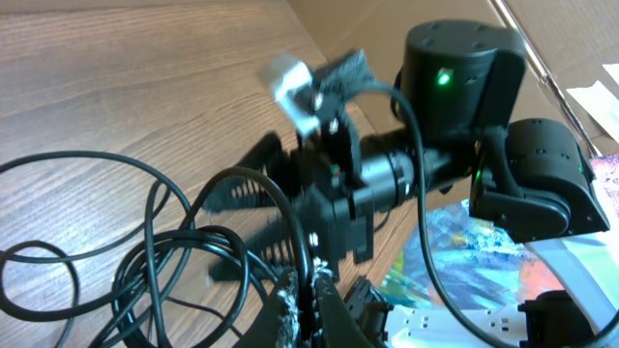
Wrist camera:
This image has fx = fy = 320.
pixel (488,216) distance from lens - 22.3 cm.
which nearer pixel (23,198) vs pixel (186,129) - Pixel (23,198).
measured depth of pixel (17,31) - 48.7 cm.
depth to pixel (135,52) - 59.6 cm.
